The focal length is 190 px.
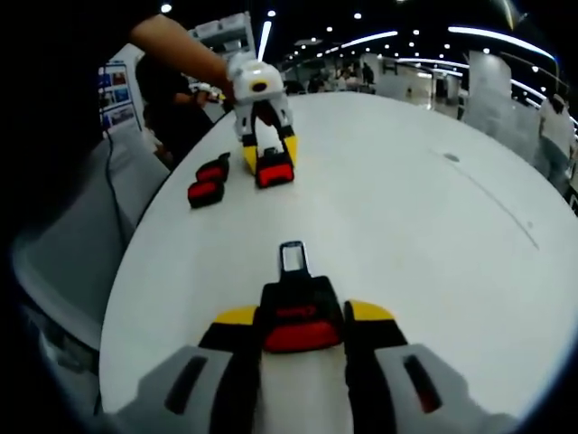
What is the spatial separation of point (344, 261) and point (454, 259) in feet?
0.373

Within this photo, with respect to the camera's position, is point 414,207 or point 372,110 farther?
point 372,110

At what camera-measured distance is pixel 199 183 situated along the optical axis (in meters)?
0.242

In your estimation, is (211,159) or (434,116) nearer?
(211,159)

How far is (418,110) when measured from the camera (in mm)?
651

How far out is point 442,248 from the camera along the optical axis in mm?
144

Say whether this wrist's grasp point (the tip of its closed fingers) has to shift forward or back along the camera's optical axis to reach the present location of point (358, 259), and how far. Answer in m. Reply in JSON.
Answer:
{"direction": "forward", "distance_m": 0.029}

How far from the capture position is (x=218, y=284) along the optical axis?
6.05 inches

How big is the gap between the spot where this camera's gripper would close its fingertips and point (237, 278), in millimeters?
64

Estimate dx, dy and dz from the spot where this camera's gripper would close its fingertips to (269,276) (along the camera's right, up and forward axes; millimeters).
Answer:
(-26, 15, 30)

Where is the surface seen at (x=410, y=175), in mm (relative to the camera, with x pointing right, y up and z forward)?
(174, 67, 243)

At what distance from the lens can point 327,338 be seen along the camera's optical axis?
0.290 ft

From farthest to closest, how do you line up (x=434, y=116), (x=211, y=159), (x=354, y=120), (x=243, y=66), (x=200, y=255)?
(x=434, y=116) > (x=354, y=120) > (x=211, y=159) > (x=243, y=66) > (x=200, y=255)

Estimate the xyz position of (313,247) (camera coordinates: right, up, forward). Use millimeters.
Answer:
(17, -25, 172)

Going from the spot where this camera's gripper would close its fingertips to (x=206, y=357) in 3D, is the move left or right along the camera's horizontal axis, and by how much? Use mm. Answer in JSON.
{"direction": "left", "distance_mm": 37}

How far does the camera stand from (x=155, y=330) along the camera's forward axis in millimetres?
117

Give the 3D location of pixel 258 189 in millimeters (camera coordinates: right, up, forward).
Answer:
(-52, 44, 263)

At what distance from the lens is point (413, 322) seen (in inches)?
4.10

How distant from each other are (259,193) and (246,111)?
14.6 cm

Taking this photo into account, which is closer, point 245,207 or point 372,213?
point 372,213

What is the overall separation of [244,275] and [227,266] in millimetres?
22

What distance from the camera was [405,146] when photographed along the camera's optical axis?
1.089ft

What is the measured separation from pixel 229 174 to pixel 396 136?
385mm

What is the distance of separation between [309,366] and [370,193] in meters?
0.197

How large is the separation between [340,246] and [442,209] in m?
0.145

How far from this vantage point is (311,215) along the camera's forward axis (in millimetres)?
205

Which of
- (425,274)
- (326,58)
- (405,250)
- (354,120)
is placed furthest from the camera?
(326,58)
